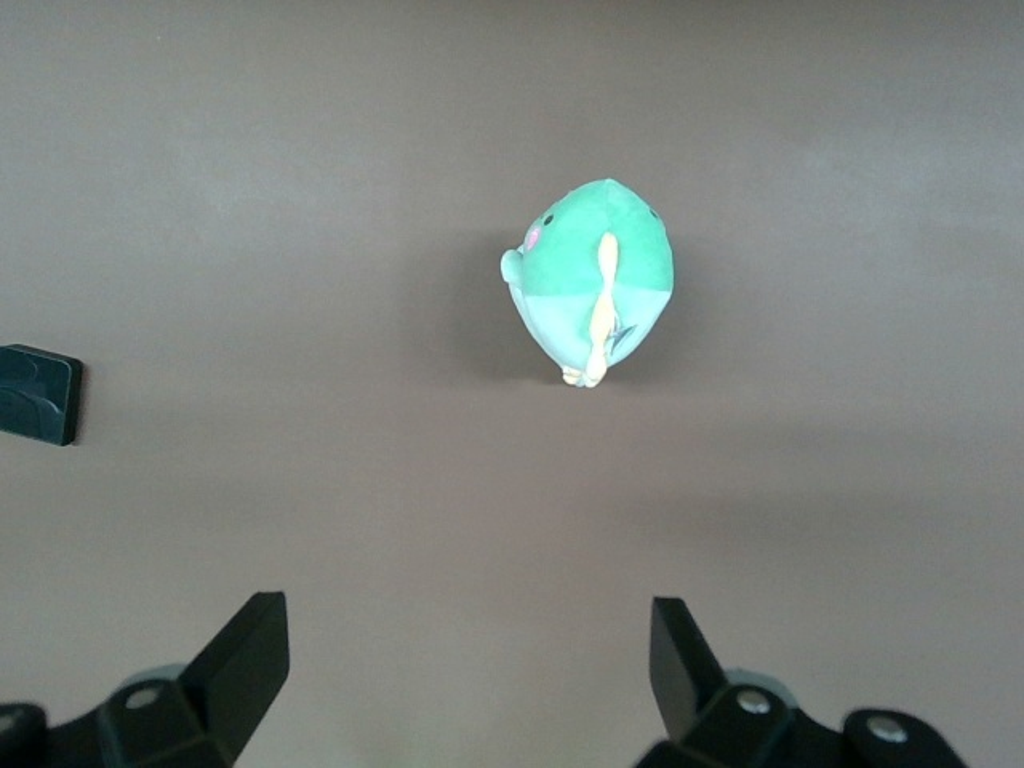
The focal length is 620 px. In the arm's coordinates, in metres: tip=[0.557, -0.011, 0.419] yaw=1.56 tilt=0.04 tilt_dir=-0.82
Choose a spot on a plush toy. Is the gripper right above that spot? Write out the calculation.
Plush toy: at (588, 276)
Spot straight below the gripper: (512, 385)
Error right in the image ≈ 0.053 m
Error up in the image ≈ 0.095 m
Image right, in the arm's axes = (cos(yaw), sin(yaw)) = (cos(1.56), sin(1.56)) = (0.011, 1.000)
Image up, in the arm's axes = (-sin(yaw), cos(yaw)) = (-1.000, 0.011)
Move = error right × image right + error up × image up = 0.053 × (0.011, 1.000) + 0.095 × (-1.000, 0.011) = (-0.094, 0.054) m
New position = tip + move = (0.557, -0.011) + (-0.094, 0.054) = (0.463, 0.043) m
Length of the move = √((-0.094)² + 0.054²) = 0.108 m
Lined up (within 0.02 m)? 0.108 ≥ 0.02, so no
